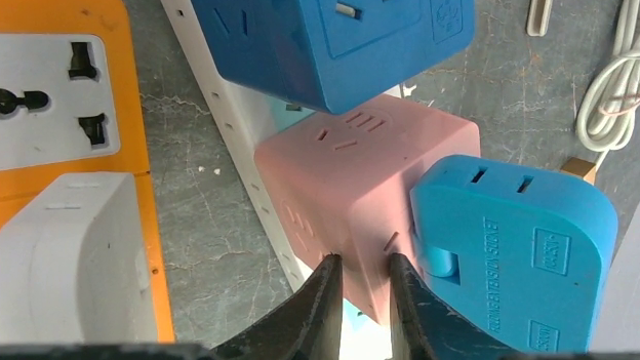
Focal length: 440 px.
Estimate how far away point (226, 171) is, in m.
0.193
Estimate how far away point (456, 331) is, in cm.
8.5
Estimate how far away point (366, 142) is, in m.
0.148
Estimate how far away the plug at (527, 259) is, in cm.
12.3
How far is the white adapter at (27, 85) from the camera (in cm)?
11.0
